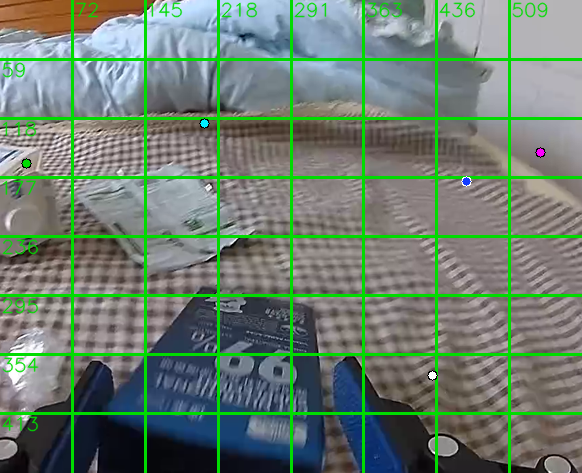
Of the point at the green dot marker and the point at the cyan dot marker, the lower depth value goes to the point at the green dot marker.
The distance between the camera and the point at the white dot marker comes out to two hundred forty-five millimetres.
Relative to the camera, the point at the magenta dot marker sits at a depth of one thousand two hundred forty-eight millimetres.
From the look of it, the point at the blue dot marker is five hundred ninety-four millimetres from the camera.
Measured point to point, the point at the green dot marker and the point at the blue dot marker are five hundred sixty-eight millimetres apart.
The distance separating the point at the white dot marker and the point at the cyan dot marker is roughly four hundred eighty-six millimetres.
